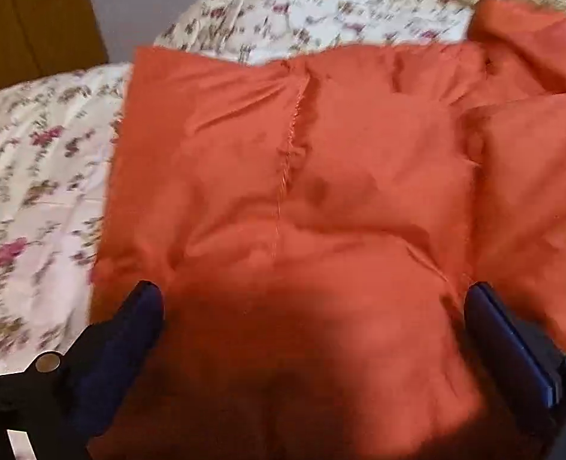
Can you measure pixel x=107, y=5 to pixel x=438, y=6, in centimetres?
about 127 centimetres
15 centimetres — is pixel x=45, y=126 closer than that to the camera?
no
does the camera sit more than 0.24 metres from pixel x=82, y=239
no
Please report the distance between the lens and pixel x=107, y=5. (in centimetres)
about 119 centimetres
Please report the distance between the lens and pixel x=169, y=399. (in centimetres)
about 10 centimetres
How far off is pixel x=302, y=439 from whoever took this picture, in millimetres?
about 85 millimetres
